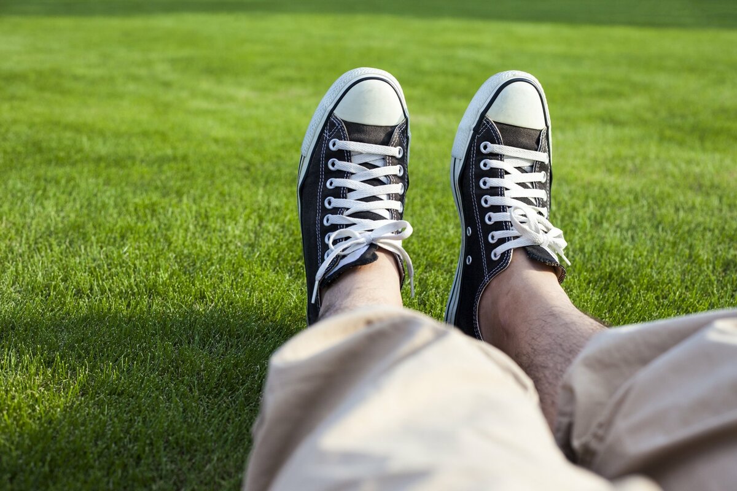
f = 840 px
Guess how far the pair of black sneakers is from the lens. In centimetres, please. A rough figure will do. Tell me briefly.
81 cm, roughly.
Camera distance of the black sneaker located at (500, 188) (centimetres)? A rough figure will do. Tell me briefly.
Close to 81 cm.
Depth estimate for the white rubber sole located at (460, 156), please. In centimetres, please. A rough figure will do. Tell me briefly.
It's 85 cm away.
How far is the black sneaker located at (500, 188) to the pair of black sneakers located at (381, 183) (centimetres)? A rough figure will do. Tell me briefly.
~11 cm
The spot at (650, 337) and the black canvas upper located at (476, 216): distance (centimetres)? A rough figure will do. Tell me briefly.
That's roughly 31 cm.
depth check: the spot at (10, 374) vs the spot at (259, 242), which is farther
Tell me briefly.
Farther: the spot at (259, 242)
